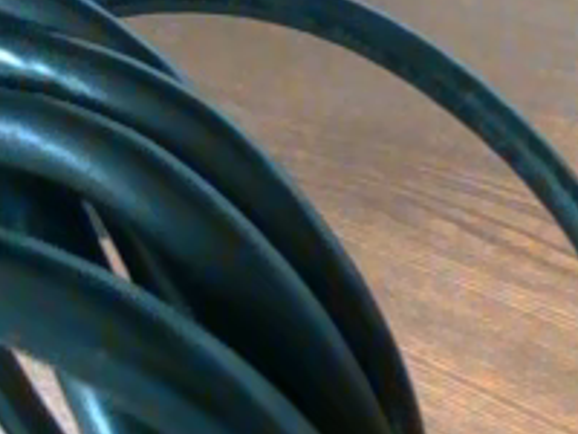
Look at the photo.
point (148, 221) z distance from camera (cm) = 7.7
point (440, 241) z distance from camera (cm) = 47.5
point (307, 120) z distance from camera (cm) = 54.5
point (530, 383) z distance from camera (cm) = 42.1
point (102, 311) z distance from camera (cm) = 6.8
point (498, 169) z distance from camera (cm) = 48.4
